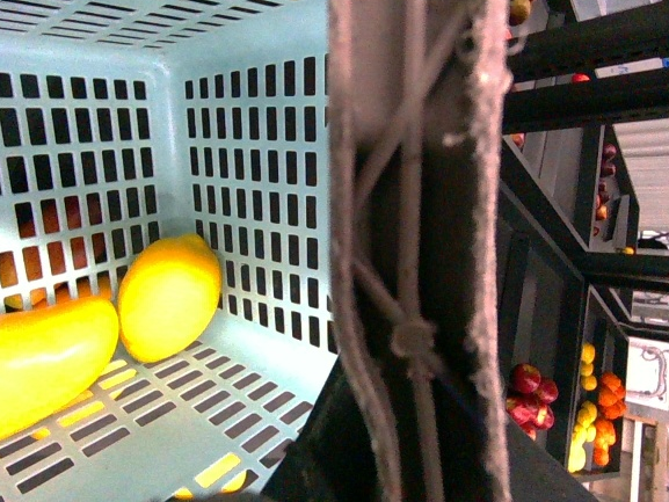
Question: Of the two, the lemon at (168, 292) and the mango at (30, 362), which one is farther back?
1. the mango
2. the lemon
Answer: 2. the lemon

